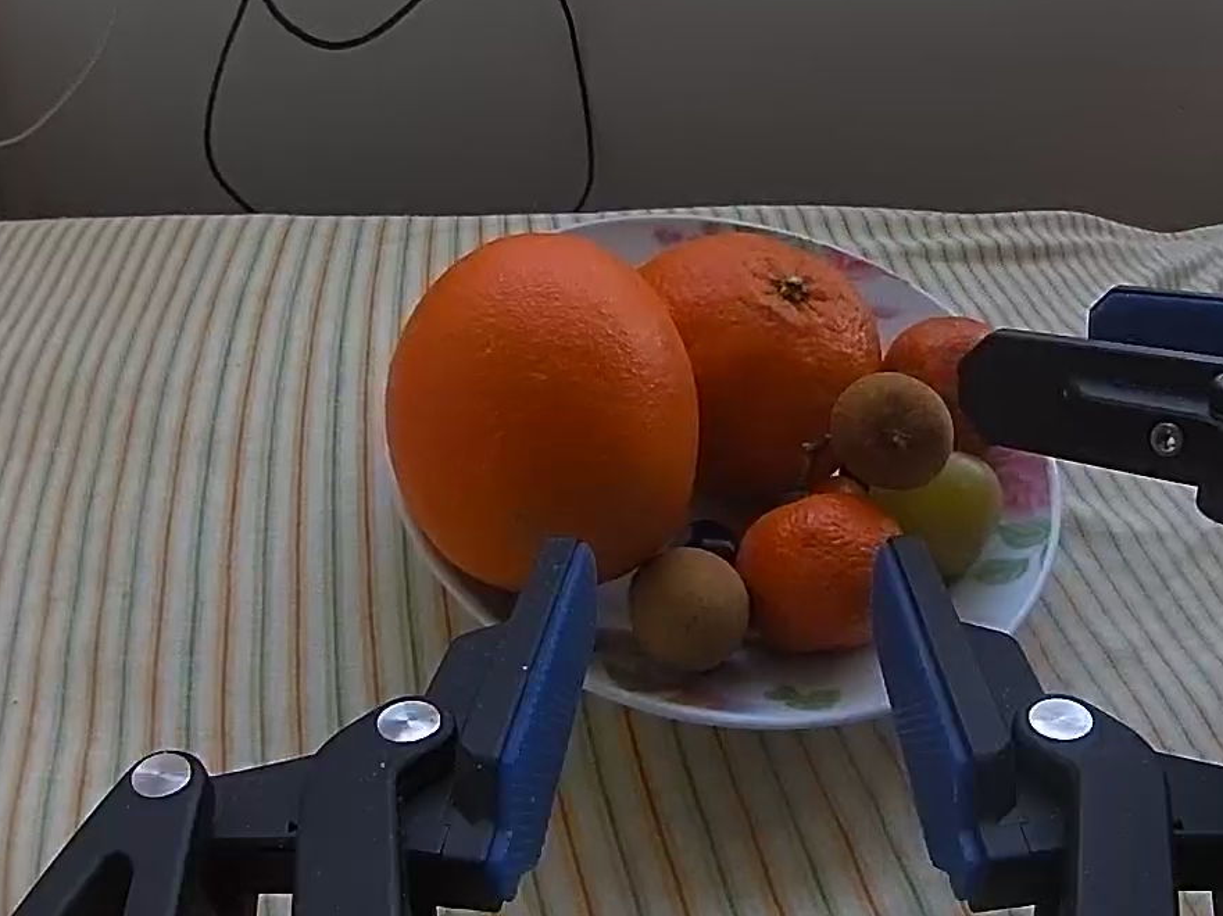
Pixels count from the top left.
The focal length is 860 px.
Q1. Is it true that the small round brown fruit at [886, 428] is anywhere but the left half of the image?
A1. Yes.

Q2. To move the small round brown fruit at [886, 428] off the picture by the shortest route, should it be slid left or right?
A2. Right.

